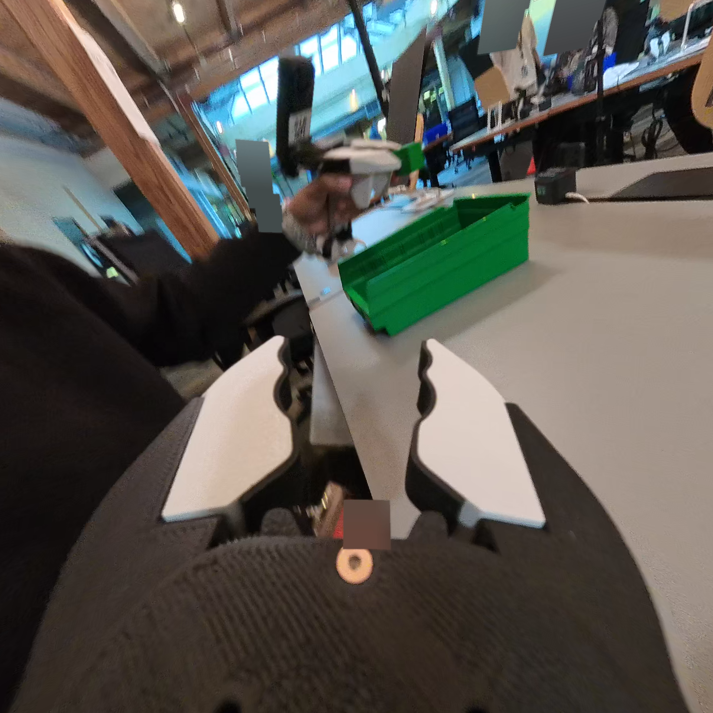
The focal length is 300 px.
**Estimate how far from the lens the cube at (411, 156) is. Give it in centimetres. Digits only.**
32.3

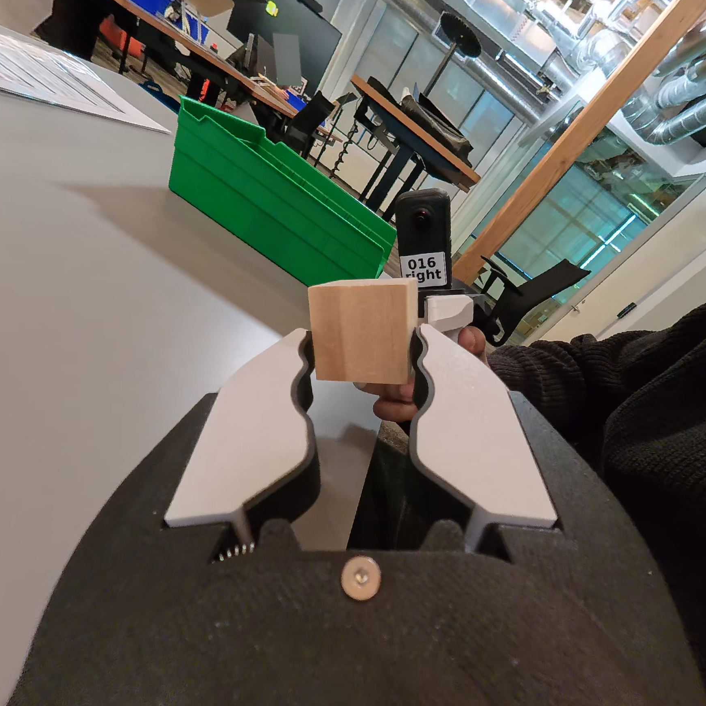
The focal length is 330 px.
**Estimate how far from the lens the long green bin at (264, 205) is. Give it in centimetres. Digits only.**
40.1

